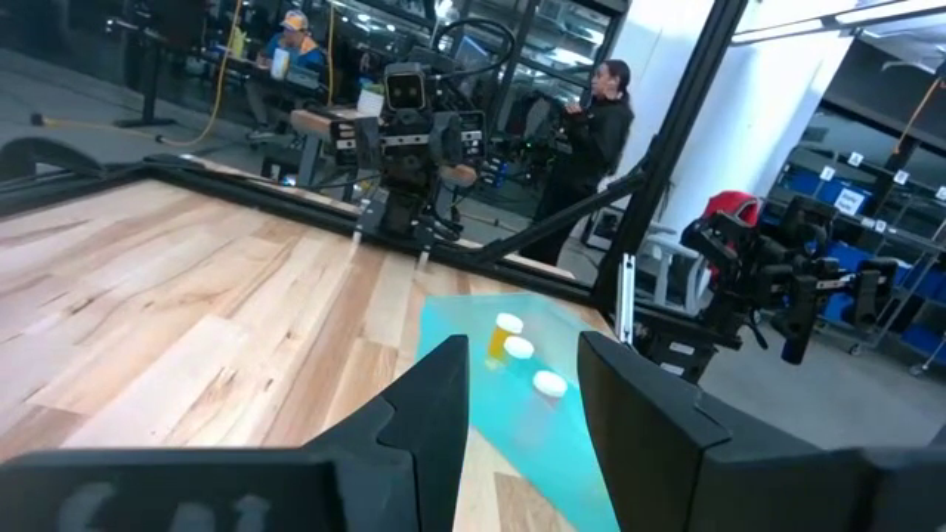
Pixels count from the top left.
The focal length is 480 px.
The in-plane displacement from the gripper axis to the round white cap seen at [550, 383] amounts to 4.9 cm to the right and 16.5 cm down.
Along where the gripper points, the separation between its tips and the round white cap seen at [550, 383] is 24.1 cm.
